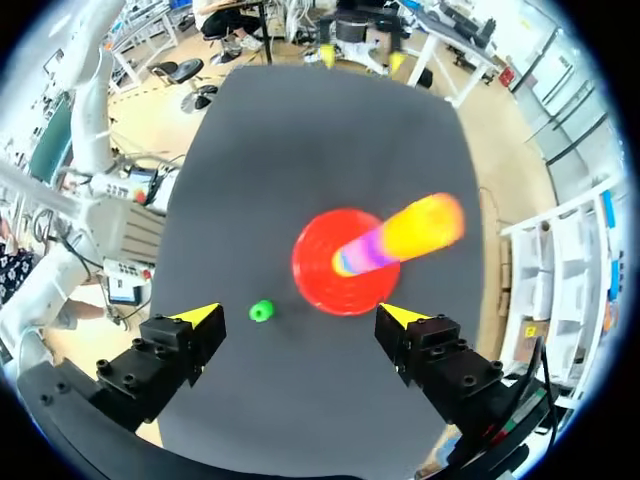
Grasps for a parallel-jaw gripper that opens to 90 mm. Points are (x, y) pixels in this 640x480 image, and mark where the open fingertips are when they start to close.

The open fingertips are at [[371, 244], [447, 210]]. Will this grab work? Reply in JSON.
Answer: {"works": true}

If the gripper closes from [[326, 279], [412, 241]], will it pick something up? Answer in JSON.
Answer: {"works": false, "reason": "finger_hits_object"}

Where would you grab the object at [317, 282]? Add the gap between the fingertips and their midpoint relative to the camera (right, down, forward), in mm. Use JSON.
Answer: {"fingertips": [[394, 182], [429, 284]], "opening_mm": 79, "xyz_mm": [75, -1, 139]}

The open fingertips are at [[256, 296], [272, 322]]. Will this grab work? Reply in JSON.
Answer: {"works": true}

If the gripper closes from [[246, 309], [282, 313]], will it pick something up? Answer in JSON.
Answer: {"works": true}

